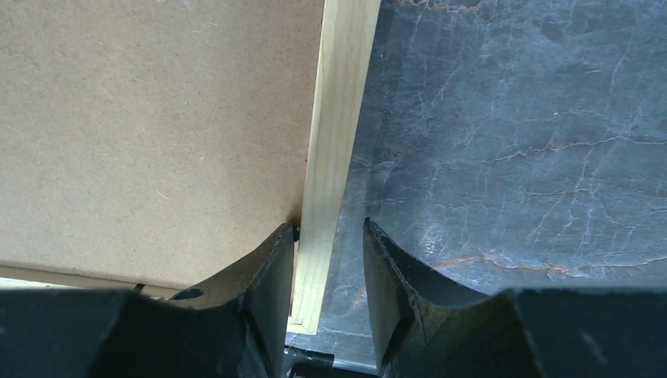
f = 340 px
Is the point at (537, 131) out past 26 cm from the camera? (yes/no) No
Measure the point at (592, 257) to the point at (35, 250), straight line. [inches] 11.0
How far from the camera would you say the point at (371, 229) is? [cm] 12.8
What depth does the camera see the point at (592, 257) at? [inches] 6.4
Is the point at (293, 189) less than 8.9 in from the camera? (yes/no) Yes
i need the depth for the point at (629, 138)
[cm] 12.6
